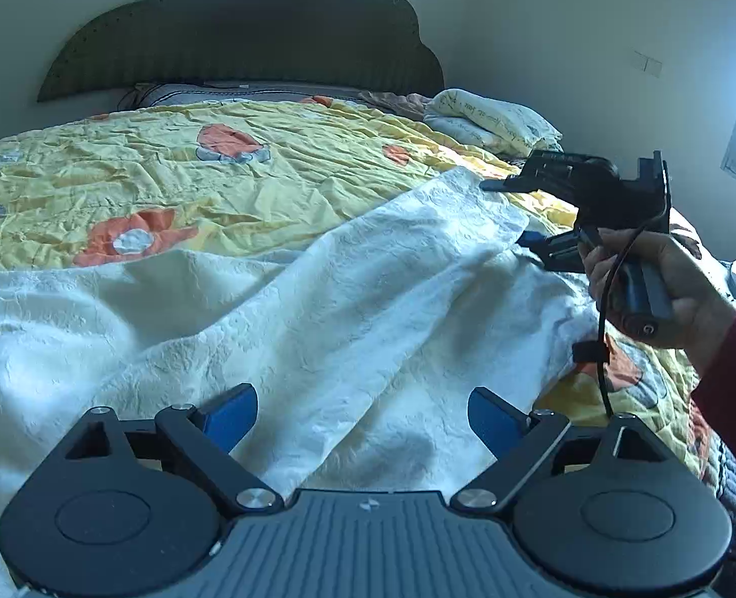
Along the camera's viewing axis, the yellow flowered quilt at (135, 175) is 12.8 inches out.
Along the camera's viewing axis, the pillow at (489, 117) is 36.9 inches out.
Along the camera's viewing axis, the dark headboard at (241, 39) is 45.9 inches out.
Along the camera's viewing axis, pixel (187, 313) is 7.1 inches out.
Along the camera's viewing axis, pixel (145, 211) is 10.7 inches out.
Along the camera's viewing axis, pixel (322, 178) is 16.1 inches out.
